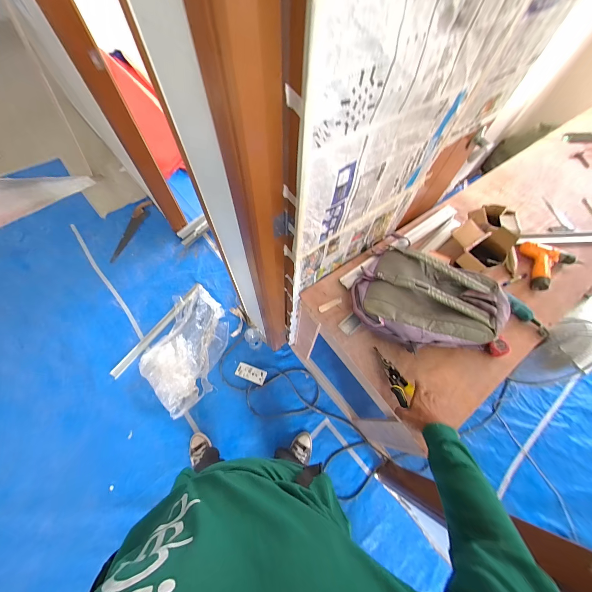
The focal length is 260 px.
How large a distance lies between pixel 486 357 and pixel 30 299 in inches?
91.80

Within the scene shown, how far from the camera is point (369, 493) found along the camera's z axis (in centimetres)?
118.9

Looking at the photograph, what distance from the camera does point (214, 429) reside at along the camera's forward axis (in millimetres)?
1305

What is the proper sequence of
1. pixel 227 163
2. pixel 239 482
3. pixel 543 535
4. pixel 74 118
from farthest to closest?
pixel 74 118
pixel 543 535
pixel 227 163
pixel 239 482

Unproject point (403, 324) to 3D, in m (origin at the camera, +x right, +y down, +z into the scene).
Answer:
(0.312, 0.084, 0.741)

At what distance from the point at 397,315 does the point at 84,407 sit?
161.6cm

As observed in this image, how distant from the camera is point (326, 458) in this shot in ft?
4.040

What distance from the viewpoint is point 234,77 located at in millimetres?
291

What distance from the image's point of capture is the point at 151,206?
183.9 cm

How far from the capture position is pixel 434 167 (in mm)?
796

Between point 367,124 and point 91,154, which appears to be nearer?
point 367,124

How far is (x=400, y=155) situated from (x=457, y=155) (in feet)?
1.212

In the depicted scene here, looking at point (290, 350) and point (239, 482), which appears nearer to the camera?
point (239, 482)

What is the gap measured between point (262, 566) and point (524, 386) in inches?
61.15

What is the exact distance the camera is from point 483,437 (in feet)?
4.063

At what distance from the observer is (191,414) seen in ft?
4.298

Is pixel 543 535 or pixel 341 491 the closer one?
pixel 543 535

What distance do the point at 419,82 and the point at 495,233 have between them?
2.087ft

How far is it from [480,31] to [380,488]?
153.4cm

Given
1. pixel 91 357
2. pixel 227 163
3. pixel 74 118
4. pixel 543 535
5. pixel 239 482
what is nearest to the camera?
pixel 239 482

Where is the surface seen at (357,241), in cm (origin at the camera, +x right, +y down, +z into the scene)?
(20.5, -18.4, 85.6)

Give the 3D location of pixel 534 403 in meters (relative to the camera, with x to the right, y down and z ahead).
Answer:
(1.180, 0.535, 1.265)

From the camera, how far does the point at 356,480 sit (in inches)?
47.74
